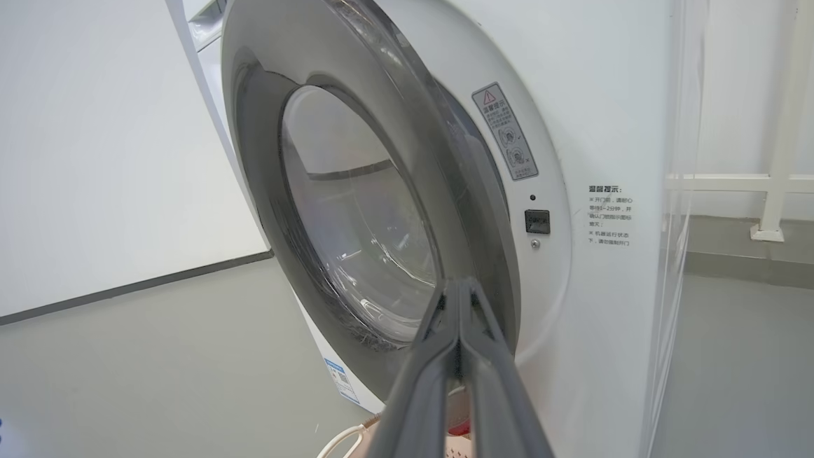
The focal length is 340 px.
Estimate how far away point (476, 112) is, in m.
0.301
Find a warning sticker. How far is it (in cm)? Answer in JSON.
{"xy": [506, 132], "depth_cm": 29.5}
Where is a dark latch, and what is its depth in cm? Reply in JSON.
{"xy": [537, 223], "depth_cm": 31.7}
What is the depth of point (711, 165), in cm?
103.1
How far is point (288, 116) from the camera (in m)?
0.408
